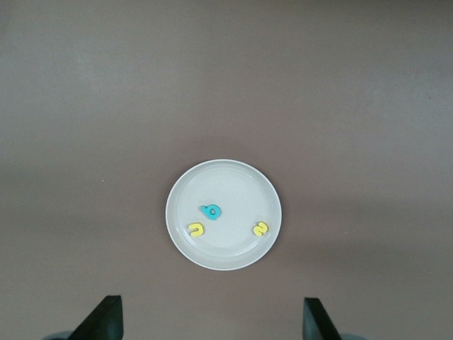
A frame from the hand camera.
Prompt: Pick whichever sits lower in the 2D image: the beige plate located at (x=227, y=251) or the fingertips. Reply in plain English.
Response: The fingertips are lower in the 2D image.

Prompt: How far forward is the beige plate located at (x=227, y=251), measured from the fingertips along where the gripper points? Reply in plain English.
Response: Estimated 39.2 centimetres.

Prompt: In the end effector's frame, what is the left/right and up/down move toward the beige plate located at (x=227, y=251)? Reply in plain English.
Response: The gripper should go 0.2 centimetres left and 9.4 centimetres down.

